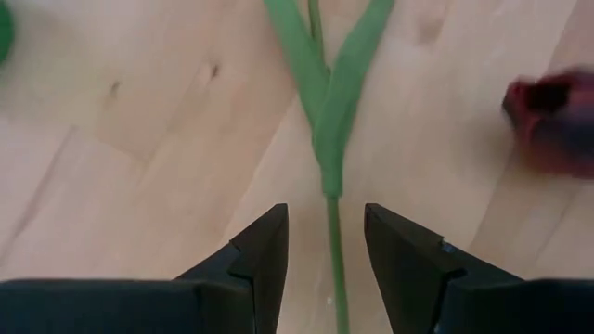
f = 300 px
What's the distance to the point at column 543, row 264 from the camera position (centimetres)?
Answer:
11.6 centimetres
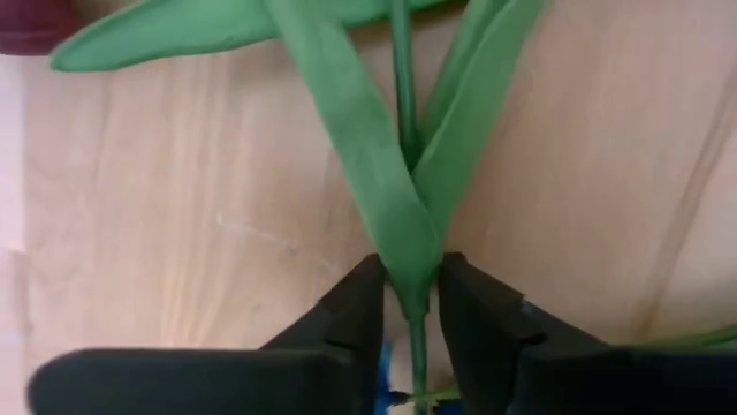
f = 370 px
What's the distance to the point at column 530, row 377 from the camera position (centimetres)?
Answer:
5.4 centimetres
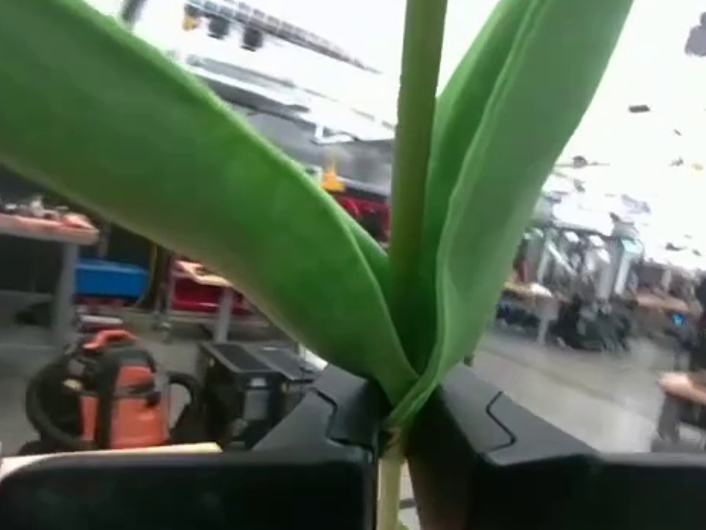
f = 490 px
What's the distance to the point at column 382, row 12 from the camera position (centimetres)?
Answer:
426.1 centimetres
